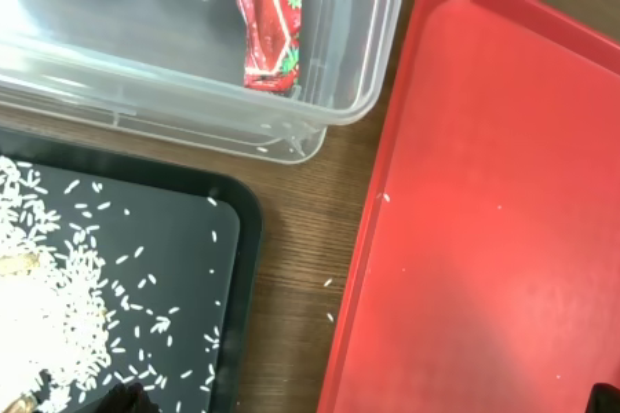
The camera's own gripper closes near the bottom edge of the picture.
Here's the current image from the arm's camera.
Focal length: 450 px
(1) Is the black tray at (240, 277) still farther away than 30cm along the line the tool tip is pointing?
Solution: No
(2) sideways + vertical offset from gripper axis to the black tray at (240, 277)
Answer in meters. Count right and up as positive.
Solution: -0.078, -0.061
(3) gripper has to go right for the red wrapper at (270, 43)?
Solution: No
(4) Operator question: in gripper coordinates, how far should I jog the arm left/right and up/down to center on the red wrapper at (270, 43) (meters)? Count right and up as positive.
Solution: -0.058, 0.066
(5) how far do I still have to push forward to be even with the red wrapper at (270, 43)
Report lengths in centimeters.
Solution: 21.2
